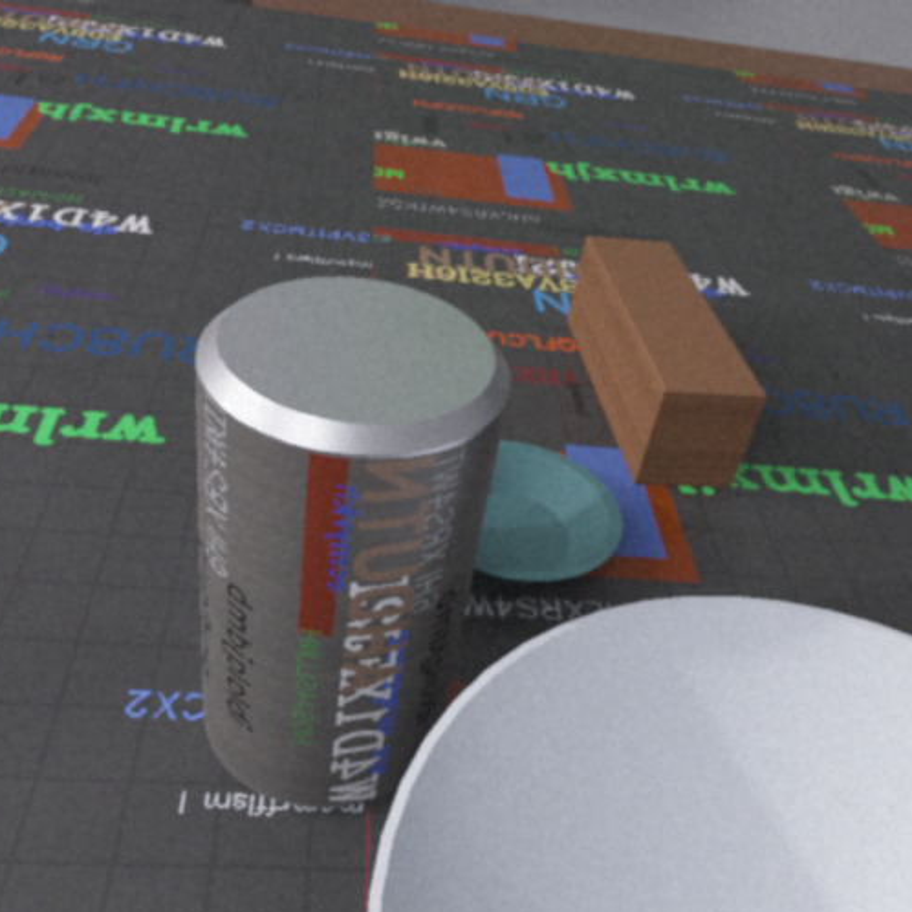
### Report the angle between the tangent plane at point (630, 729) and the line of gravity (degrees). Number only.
37

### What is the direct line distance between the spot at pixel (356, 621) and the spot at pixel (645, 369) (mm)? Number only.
205

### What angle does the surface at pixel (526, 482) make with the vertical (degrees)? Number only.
43

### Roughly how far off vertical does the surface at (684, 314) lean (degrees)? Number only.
90

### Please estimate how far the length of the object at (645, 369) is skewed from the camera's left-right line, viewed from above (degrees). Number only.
83

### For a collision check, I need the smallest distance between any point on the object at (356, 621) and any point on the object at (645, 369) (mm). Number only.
130

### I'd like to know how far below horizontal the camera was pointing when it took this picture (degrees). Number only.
36

